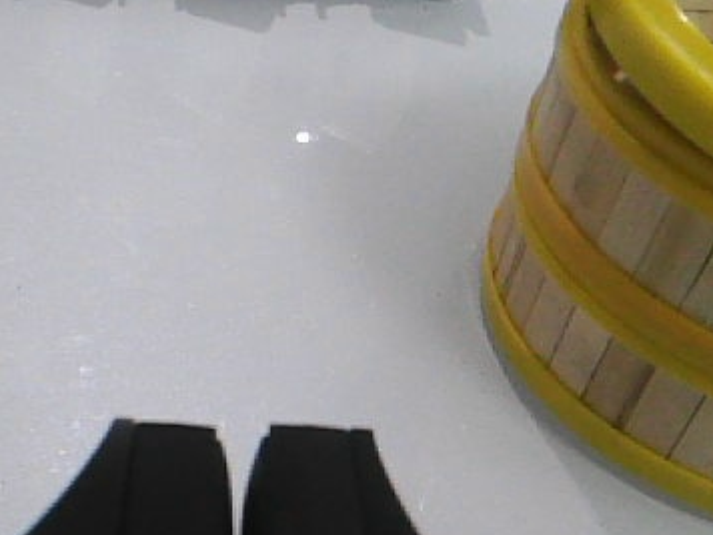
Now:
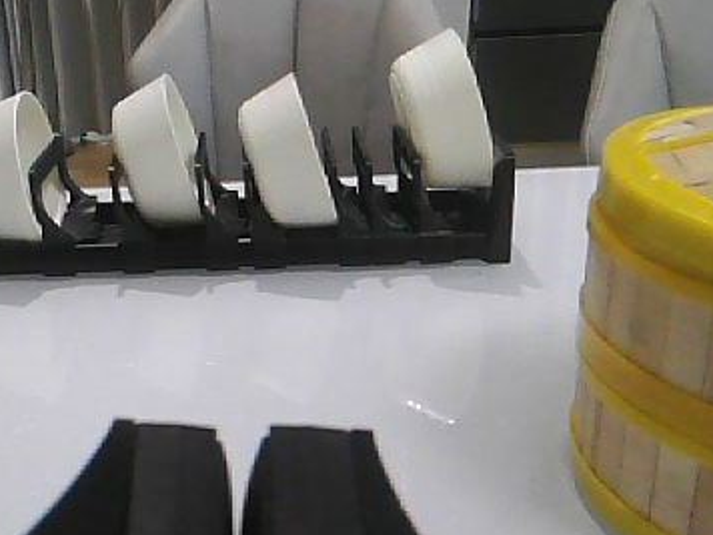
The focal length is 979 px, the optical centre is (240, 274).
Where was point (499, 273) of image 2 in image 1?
[447, 11]
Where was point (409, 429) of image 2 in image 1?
[322, 217]
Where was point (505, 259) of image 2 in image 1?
out of view
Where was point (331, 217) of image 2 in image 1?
out of view
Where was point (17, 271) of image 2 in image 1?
out of view
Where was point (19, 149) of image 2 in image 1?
out of view
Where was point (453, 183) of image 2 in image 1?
out of view
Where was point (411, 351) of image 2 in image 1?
[337, 111]
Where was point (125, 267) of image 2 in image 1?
out of view
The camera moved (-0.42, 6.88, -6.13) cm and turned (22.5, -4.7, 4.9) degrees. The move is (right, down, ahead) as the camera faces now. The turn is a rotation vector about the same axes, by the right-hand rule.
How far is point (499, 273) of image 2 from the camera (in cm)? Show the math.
In image 1: (447, 11)
Lens distortion: small
Corrected for the turn = (447, 11) rotated by (-22.5, 4.7, -4.9) degrees = (519, 381)
Parallax in y = 381 − 273 = 108 px
Pixels from centre = 381 − 274 = 107 px
Depth = (focal length × move down − pixels from centre × move ahead) ÷ parallax = (979 × 6.88 − 107 × (-6.13)) ÷ 108 = (6735.52 − (-655.91)) ÷ 108 = 7391.43 ÷ 108 = 68.4 cm
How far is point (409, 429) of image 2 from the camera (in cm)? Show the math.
In image 1: (322, 217)
Lens distortion: small
Corrected for the turn = (322, 217) rotated by (-22.5, 4.7, -4.9) degrees = (423, 604)
Parallax in y = 604 − 429 = 175 px
Pixels from centre = 604 − 274 = 330 px
Depth = (focal length × move down − pixels from centre × move ahead) ÷ parallax = (979 × 6.88 − 330 × (-6.13)) ÷ 175 = (6735.52 − (-2022.9)) ÷ 175 = 8758.42 ÷ 175 = 50.0 cm
